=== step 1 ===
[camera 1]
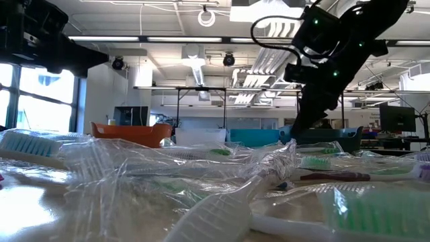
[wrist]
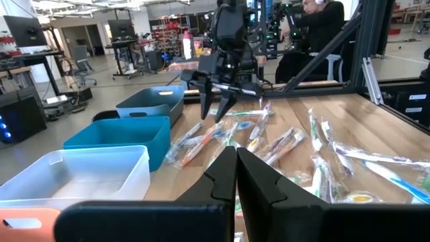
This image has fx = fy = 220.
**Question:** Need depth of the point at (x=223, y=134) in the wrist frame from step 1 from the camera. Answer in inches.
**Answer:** 21.0 inches

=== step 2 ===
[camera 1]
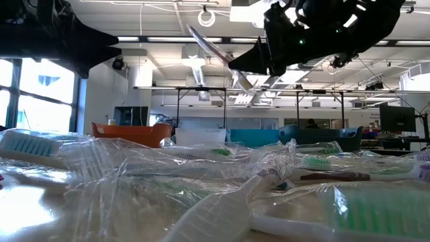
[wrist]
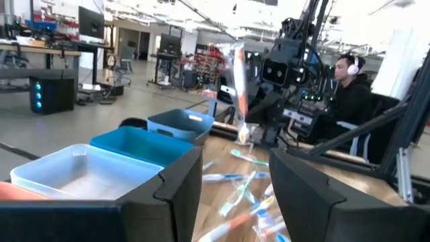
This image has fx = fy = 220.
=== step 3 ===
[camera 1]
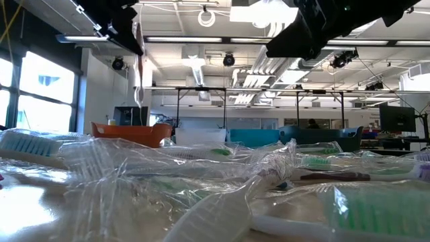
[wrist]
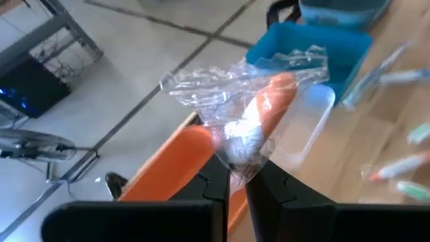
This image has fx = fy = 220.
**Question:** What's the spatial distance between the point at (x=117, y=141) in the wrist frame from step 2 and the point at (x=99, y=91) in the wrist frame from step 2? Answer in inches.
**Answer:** 158.9 inches

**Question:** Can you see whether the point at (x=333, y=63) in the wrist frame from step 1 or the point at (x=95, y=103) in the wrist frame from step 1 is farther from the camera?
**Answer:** The point at (x=95, y=103) in the wrist frame from step 1

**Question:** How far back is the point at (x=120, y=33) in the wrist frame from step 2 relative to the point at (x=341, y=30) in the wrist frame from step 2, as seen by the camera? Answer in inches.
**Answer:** 30.4 inches

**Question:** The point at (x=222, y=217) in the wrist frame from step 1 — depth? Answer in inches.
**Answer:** 1.4 inches

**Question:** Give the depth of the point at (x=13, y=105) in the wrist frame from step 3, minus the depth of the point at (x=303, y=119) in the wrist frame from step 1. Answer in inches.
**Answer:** 62.0 inches

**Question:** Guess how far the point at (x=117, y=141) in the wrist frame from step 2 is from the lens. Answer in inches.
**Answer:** 20.2 inches

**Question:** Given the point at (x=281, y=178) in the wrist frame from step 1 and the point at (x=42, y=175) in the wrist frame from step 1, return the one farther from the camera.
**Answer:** The point at (x=42, y=175) in the wrist frame from step 1

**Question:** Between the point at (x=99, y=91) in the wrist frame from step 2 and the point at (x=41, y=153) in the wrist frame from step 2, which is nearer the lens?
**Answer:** The point at (x=41, y=153) in the wrist frame from step 2

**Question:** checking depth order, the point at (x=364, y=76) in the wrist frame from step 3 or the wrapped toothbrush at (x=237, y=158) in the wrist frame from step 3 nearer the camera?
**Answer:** The wrapped toothbrush at (x=237, y=158) in the wrist frame from step 3

